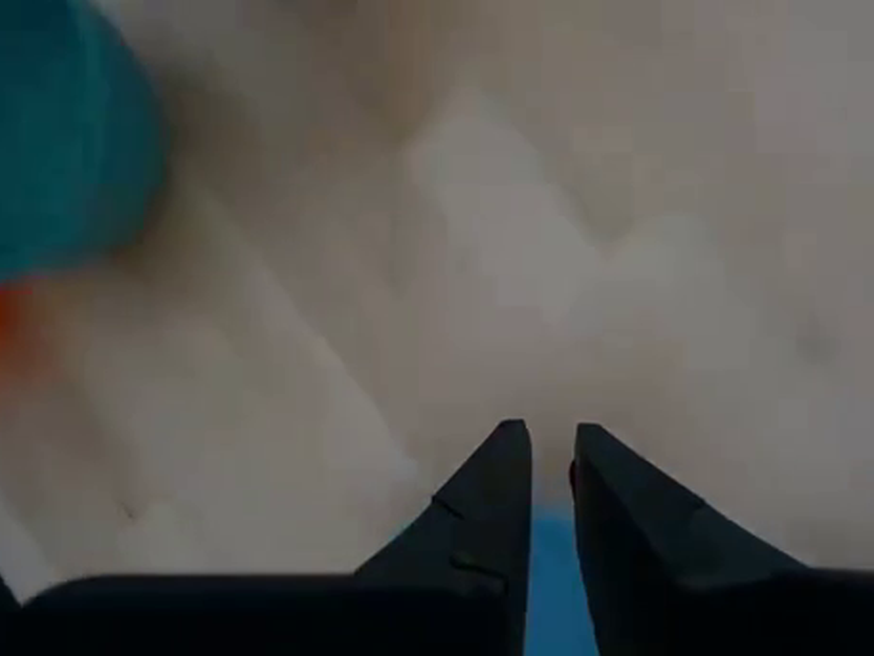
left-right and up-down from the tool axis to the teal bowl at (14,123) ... Left: 10 in, then up: 2 in
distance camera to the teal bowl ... 12 in
